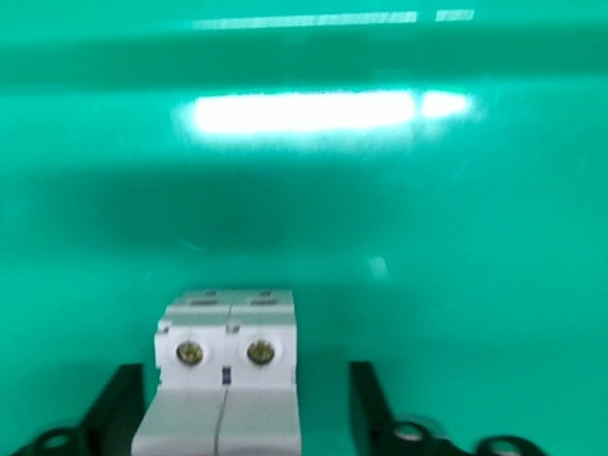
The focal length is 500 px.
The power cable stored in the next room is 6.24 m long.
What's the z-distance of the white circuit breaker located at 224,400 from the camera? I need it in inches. 4.9 in
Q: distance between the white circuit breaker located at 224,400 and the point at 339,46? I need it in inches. 3.9 in
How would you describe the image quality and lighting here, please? Slightly blurry, with bright reflected glare
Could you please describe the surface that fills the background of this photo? It is a smooth, glossy green surface.
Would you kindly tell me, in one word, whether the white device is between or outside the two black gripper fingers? Between
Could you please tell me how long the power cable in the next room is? The power cable in the next room is 6.24 m long.
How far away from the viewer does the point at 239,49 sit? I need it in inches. 5.3 in
